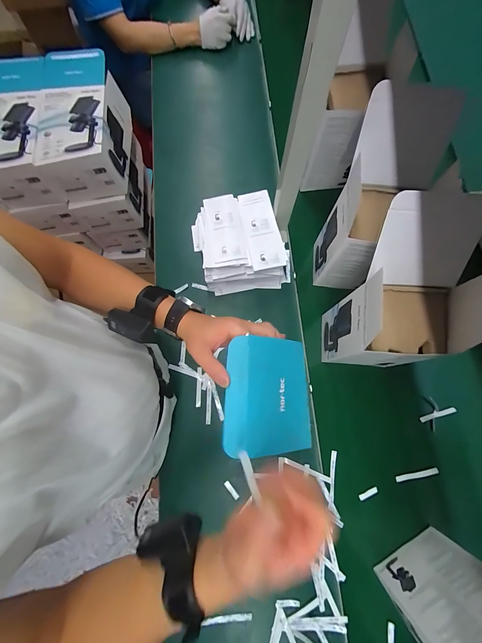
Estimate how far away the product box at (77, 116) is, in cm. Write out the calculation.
Endpoints: (89, 50), (77, 202)
Actual size ≈ 38.1 cm
Size in the image = sqrt((89 - 77)^2 + (202 - 50)^2) = 152 px
Focal length ≈ 270 px
Distance from the camera = focal length * actual size / size in the image = 270 * 38.1 / 152 = 67.7 cm
